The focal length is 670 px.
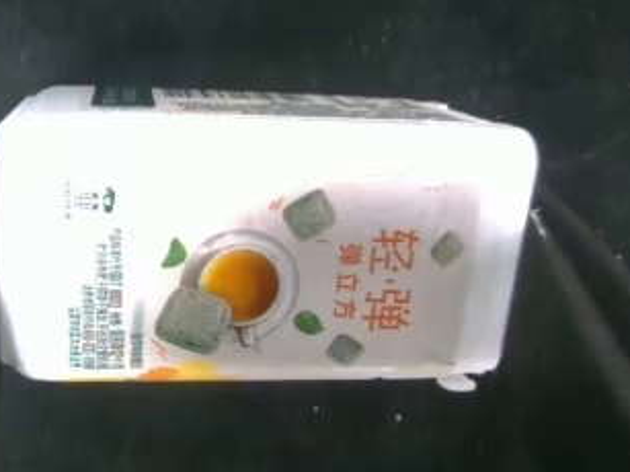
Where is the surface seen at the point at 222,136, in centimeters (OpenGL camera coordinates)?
(-1.3, 1.3, -8.9)

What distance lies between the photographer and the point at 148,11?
118mm

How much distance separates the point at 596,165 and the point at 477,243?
0.067 meters

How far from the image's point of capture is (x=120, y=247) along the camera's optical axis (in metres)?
0.089

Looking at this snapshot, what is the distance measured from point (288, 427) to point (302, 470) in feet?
0.043

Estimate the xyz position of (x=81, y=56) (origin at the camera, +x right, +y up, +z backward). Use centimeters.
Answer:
(-4.3, 3.3, -11.7)

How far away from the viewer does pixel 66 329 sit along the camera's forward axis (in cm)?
9.0

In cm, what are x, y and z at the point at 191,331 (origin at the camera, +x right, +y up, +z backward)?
(-1.8, -1.4, -9.5)

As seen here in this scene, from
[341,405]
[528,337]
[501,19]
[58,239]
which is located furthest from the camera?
[341,405]

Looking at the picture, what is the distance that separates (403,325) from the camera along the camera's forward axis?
0.103 meters

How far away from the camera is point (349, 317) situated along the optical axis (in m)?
0.101

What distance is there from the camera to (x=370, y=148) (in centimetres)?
9.5

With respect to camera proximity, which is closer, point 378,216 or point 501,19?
point 378,216

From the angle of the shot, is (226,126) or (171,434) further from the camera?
(171,434)

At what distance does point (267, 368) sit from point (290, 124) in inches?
1.41

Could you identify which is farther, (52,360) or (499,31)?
(499,31)

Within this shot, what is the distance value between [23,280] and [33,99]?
32 millimetres

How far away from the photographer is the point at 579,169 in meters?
0.155

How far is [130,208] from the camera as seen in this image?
8.8 cm

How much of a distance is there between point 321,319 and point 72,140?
0.143ft

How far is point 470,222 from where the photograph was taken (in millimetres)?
102

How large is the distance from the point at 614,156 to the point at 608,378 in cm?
8.4

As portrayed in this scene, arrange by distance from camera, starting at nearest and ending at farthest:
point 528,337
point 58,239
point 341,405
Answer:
point 58,239 < point 528,337 < point 341,405
